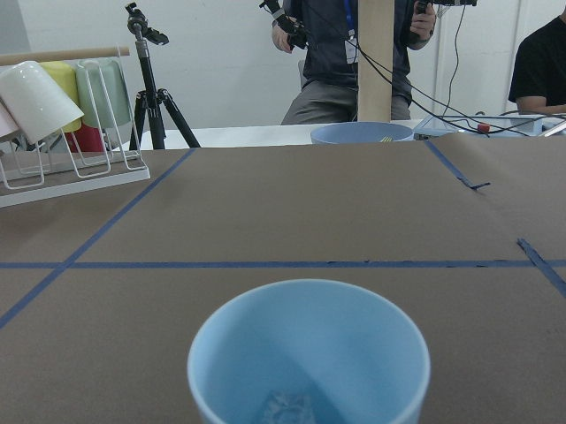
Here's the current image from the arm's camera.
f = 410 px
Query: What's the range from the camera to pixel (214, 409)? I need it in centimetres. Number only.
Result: 14.4
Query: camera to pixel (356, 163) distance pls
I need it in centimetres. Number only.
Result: 59.2
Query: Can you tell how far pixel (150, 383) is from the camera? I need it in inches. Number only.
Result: 9.3
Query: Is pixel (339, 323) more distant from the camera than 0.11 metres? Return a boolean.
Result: True
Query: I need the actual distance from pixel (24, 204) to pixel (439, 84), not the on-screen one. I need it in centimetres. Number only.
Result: 242.5
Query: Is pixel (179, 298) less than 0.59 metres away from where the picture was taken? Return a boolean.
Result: True
